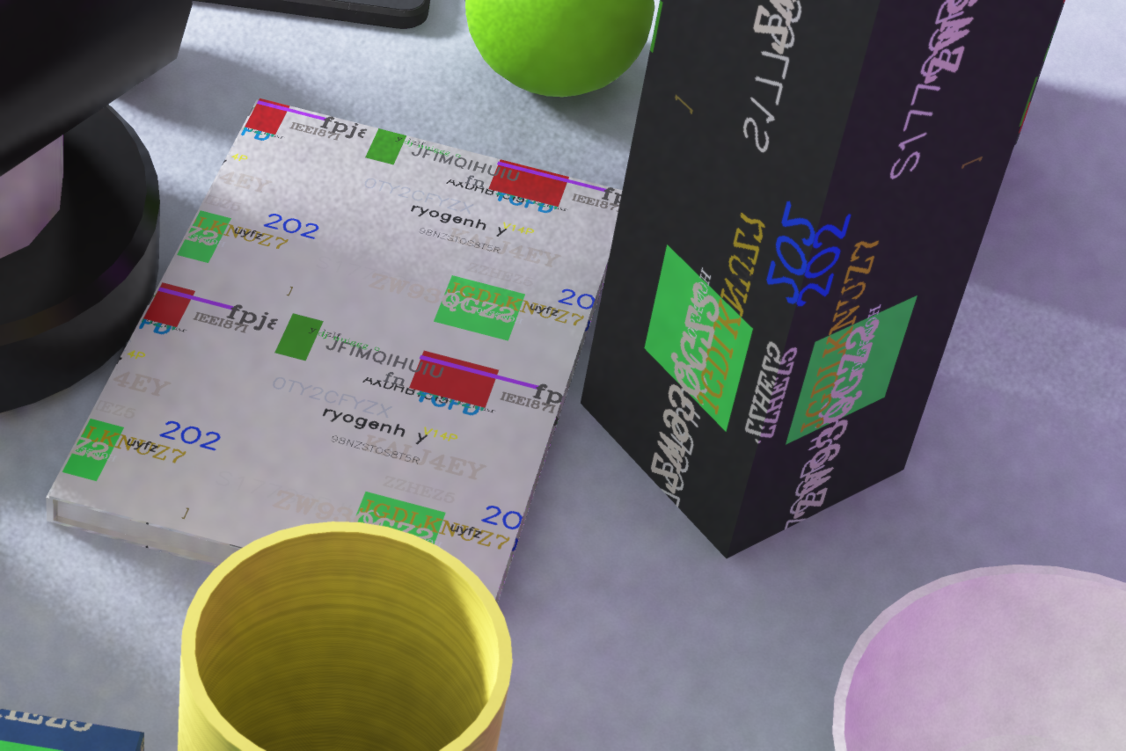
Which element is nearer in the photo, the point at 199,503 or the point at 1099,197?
the point at 199,503

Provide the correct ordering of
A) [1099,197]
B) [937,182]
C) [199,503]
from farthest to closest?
[1099,197] → [199,503] → [937,182]

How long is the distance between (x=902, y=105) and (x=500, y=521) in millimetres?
173

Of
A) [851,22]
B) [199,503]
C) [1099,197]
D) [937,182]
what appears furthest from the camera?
[1099,197]

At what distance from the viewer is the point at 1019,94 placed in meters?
0.636

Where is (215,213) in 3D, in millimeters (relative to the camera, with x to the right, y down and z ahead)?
(-109, -51, 768)

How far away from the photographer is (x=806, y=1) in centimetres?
59.0

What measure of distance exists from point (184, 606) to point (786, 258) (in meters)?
0.190

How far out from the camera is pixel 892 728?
654 millimetres

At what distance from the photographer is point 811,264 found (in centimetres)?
62.8

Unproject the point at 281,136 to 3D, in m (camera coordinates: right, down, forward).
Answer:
(-0.092, -0.078, 0.798)

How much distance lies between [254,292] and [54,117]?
0.318 ft

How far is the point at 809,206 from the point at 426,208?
196mm

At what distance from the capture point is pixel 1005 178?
0.850 metres

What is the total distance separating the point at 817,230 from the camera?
619mm

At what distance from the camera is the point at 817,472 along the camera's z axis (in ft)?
2.324

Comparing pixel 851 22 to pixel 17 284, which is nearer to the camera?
pixel 851 22

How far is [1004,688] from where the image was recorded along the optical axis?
0.673 metres

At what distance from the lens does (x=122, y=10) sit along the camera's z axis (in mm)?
675

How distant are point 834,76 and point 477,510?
0.176 m

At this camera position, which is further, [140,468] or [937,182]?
[140,468]

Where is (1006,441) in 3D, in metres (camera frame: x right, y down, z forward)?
(0.137, 0.020, 0.759)

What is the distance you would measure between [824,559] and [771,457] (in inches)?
1.83
